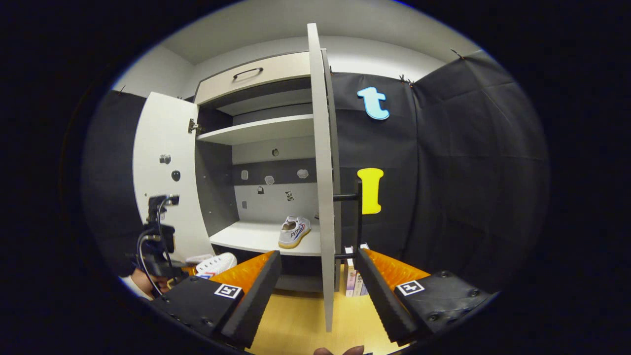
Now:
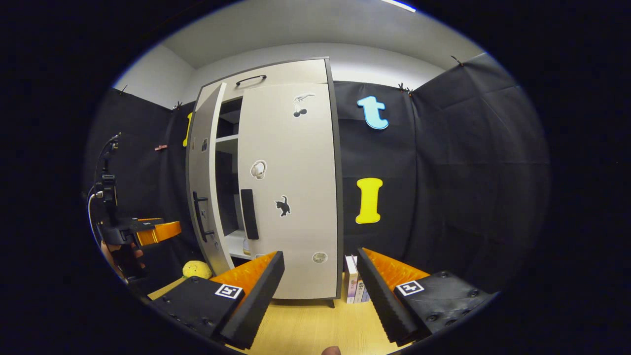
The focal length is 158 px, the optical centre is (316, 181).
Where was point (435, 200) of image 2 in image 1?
[436, 192]
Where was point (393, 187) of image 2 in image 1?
[394, 177]
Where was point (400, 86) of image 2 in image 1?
[401, 77]
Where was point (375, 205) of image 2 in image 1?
[376, 196]
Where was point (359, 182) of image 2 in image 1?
[359, 172]
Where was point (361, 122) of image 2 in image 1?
[361, 112]
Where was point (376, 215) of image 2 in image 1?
[377, 206]
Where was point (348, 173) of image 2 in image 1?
[348, 163]
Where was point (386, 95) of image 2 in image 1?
[387, 86]
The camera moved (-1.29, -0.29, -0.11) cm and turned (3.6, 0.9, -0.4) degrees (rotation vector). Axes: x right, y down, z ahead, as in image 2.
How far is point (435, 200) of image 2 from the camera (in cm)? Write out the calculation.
Match in image 1: (436, 192)
Lens distortion: too large to triangulate
Estimated depth: about 78.4 cm
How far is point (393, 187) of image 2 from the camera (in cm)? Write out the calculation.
Match in image 1: (394, 177)
Lens distortion: too large to triangulate
Estimated depth: about 96.7 cm
